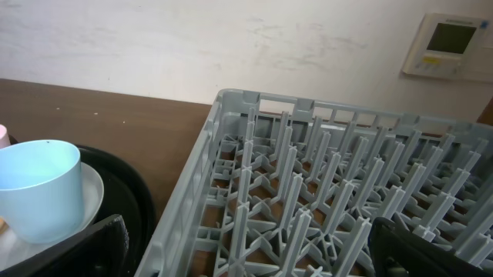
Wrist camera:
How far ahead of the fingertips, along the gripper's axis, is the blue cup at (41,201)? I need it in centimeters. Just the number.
9.5
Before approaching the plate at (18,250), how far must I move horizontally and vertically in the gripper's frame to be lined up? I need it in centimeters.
22.1 left, 13.0 down
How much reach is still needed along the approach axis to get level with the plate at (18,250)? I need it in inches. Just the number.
4.0
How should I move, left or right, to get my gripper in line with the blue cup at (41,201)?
left
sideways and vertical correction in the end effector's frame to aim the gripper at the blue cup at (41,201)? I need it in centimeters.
17.2 left, 6.5 down
